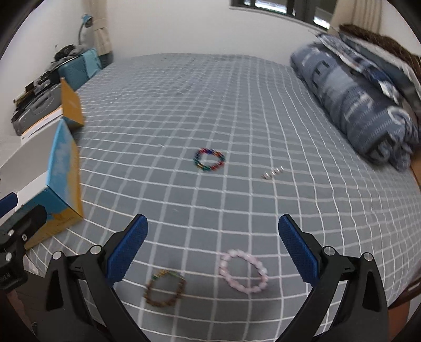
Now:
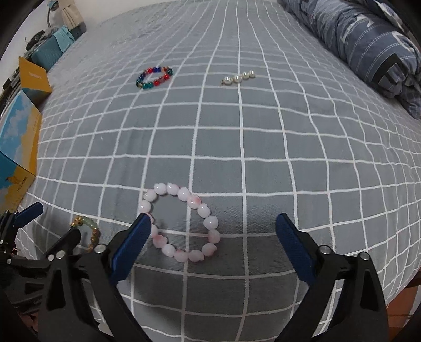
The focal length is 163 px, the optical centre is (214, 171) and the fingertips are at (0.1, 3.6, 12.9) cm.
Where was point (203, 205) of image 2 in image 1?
[259, 262]
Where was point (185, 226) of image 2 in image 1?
[248, 274]
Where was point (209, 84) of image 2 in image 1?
[254, 177]
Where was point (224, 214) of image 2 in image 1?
[269, 266]
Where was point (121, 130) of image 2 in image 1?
[193, 207]
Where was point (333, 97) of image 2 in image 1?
[333, 183]
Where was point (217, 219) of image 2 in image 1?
[266, 269]
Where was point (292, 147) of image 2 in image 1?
[304, 226]
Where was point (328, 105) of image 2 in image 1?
[329, 191]
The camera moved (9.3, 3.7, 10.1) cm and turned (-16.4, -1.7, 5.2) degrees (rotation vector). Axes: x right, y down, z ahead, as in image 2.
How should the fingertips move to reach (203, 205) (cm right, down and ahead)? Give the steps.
Match in image 1: (259, 262)
Lens distortion: too large to triangulate
Depth ≈ 13.7 cm
Right of the camera = (x - centre x) · depth / focal length = (203 - 214) · 13.7 / 163 = -0.9 cm
Down from the camera = (y - centre y) · depth / focal length = (205 - 171) · 13.7 / 163 = 2.9 cm
From the fingertips = (right, down, depth) - fingertips = (-0.9, 2.9, 13.7) - (0.1, 3.6, 12.9) = (-1.0, -0.7, 0.8) cm
If I closed now, would that point be between the fingertips? maybe
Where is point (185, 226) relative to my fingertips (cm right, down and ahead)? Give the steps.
Match in image 1: (248, 274)
Lens distortion: too large to triangulate
Depth ≈ 13.5 cm
Right of the camera ≈ -2.5 cm
Down from the camera ≈ 4.8 cm
From the fingertips = (right, down, depth) - fingertips = (-2.5, 4.8, 13.5) - (0.1, 3.6, 12.9) = (-2.6, 1.2, 0.6) cm
If I closed now, would that point be between the fingertips? maybe
